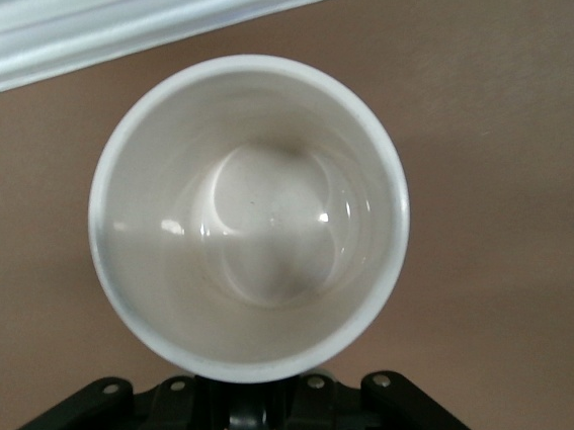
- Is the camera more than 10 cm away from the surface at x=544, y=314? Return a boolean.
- True
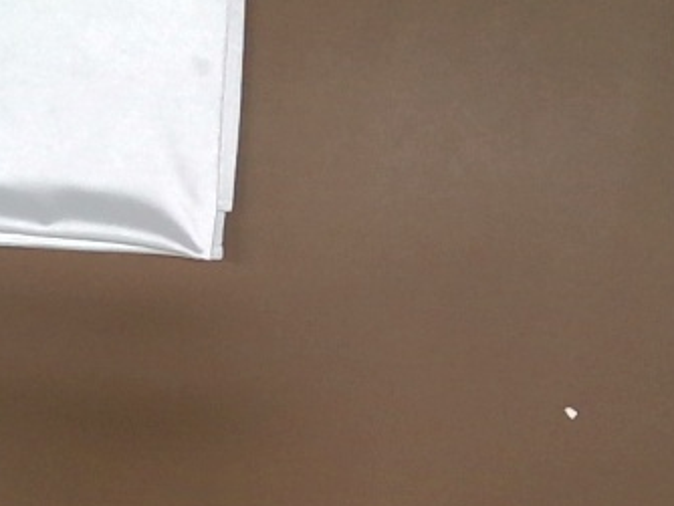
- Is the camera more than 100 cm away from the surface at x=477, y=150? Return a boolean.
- False
